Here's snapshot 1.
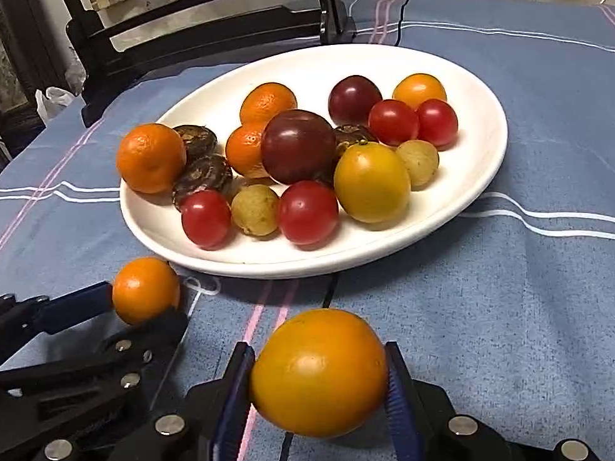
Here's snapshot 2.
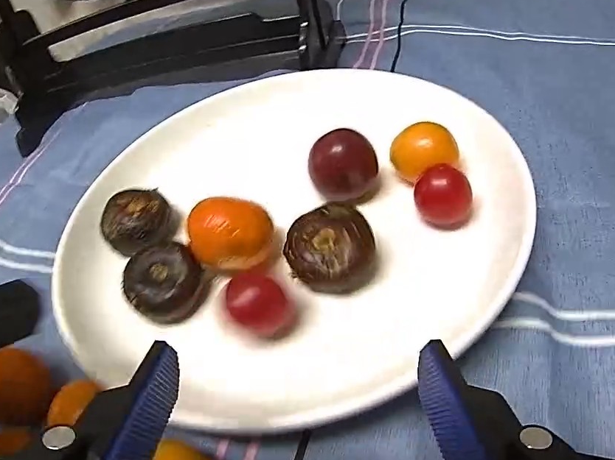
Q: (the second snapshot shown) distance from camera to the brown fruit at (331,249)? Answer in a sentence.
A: The brown fruit at (331,249) sits 20.0 centimetres from the camera.
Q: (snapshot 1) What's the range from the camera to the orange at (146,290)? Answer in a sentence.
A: The distance from the camera to the orange at (146,290) is 17.6 centimetres.
